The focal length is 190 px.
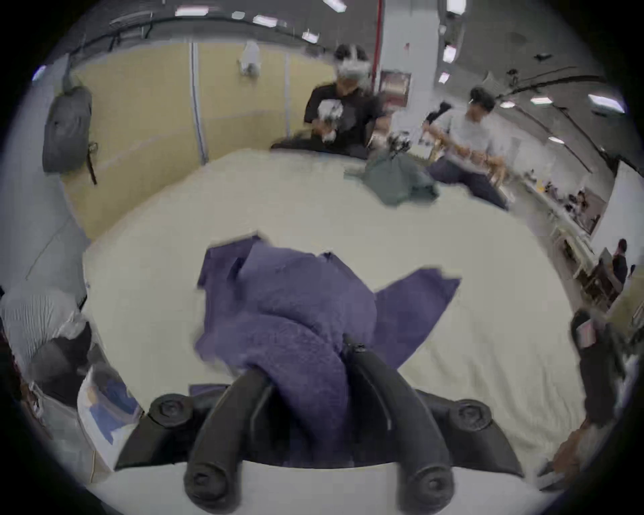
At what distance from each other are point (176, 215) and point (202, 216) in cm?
13.7

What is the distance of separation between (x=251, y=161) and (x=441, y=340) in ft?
3.642

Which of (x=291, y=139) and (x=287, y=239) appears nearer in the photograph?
(x=287, y=239)

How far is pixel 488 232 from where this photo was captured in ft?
1.785

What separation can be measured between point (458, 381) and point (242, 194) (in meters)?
0.781

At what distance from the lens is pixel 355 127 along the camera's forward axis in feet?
3.138

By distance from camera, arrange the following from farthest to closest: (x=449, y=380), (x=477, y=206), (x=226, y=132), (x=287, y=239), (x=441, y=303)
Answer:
(x=226, y=132), (x=477, y=206), (x=287, y=239), (x=441, y=303), (x=449, y=380)

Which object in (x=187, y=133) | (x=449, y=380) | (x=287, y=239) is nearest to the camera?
(x=449, y=380)

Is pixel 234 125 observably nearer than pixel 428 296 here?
No

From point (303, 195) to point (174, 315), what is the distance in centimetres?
50.4

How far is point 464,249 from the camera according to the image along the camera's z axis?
17.97 inches

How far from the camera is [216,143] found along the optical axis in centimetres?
113.1

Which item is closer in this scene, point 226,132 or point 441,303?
point 441,303

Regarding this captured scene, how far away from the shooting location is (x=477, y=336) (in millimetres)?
270

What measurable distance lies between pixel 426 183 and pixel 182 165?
4.681 ft

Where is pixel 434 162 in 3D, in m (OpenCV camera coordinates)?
(0.734, -0.623, 1.003)

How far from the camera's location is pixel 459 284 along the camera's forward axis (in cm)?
36.3

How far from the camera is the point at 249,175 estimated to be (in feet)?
2.479

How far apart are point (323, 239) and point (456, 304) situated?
13.09 inches

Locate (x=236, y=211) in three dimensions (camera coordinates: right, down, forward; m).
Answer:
(-0.262, -0.140, 0.535)

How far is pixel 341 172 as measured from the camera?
77.9 centimetres

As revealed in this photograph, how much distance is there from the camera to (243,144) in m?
1.351

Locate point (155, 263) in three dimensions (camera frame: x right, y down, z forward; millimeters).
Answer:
(-440, 14, 377)
